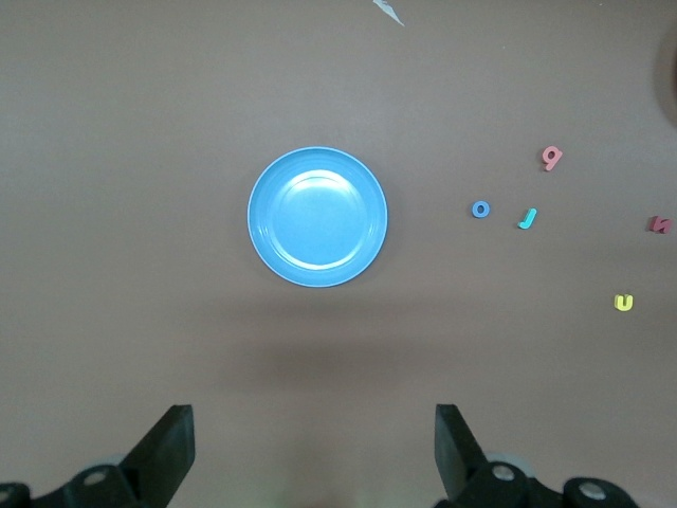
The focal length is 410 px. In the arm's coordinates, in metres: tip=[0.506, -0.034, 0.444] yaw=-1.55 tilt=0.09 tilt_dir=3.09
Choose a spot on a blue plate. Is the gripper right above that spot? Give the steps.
Blue plate: pixel (318, 211)
Where the gripper would land: (336, 248)
Gap right in the picture: about -0.025 m
Gap up in the picture: about 0.055 m
Picture right, in the arm's axes = (cos(yaw), sin(yaw)) = (cos(-1.55), sin(-1.55)) = (0.021, -1.000)
Picture up, in the arm's axes = (-sin(yaw), cos(yaw)) = (1.000, 0.021)
Move = gap right * picture right + gap up * picture up = -0.025 * (0.021, -1.000) + 0.055 * (1.000, 0.021) = (0.054, 0.026) m
New position = tip + move = (0.506, -0.034) + (0.054, 0.026) = (0.560, -0.008) m
Length of the move = sqrt(0.054^2 + 0.026^2) = 0.060 m
Lined up (within 0.02 m)? 0.060 >= 0.02, so no
